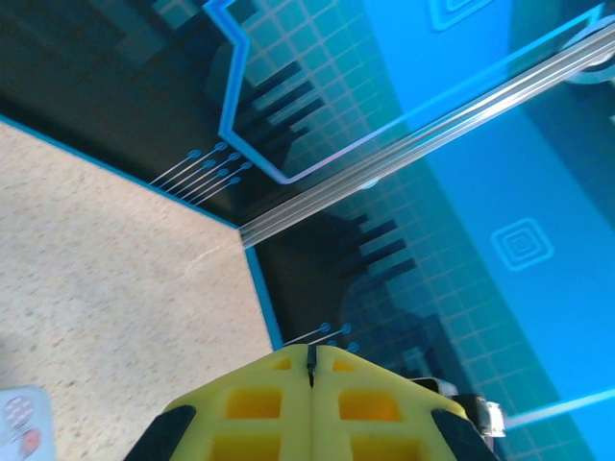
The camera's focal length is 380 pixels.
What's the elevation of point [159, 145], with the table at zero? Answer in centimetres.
6.3

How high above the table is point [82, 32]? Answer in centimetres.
13.2

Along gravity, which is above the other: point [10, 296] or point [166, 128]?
point [166, 128]

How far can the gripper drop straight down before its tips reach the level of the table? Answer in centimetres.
29.7

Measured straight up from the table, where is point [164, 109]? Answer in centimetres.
11.6

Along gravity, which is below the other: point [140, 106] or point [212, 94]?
point [140, 106]

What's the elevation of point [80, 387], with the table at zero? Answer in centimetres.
0.0

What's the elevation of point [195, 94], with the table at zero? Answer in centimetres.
16.2

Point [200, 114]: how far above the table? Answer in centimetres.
14.4

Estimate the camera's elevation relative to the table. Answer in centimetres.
33.4

